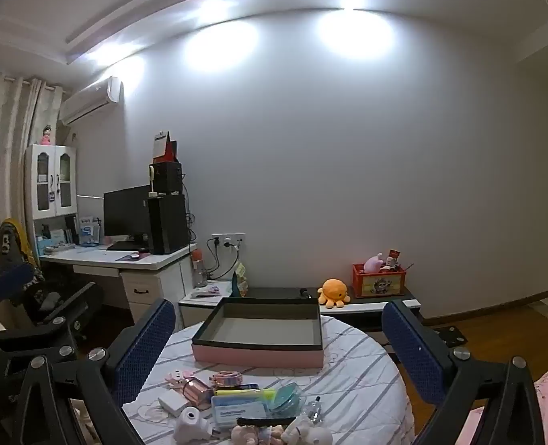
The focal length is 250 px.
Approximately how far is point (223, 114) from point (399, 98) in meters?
1.26

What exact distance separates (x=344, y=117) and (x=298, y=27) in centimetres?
84.7

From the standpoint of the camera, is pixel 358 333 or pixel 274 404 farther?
pixel 358 333

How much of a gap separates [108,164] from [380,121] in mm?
2246

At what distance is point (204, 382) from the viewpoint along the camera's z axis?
1.297 feet

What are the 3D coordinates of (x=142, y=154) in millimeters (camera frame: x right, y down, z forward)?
(-1072, -564, 1763)

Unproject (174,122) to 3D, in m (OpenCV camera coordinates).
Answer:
(-0.762, -0.775, 1.691)

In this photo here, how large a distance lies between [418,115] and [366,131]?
0.44m

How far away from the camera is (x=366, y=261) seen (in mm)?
1584

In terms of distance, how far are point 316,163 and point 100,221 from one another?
77.21 inches

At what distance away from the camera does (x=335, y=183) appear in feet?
5.13

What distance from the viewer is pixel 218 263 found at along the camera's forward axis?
1.73 m

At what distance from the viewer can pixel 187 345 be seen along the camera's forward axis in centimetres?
52.1

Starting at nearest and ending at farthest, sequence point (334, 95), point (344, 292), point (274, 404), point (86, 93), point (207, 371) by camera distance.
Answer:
1. point (274, 404)
2. point (207, 371)
3. point (344, 292)
4. point (334, 95)
5. point (86, 93)

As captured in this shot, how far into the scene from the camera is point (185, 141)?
1.69 m

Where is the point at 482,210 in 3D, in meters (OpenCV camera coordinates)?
(1.601, -0.112, 1.402)

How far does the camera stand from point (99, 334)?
158.1 centimetres

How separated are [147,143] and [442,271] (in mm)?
2485

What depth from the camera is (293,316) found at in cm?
65.2

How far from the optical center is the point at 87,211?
194.1 cm

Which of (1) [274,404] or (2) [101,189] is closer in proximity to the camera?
(1) [274,404]

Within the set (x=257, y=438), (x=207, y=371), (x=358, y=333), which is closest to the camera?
(x=257, y=438)

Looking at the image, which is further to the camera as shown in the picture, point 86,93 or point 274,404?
point 86,93
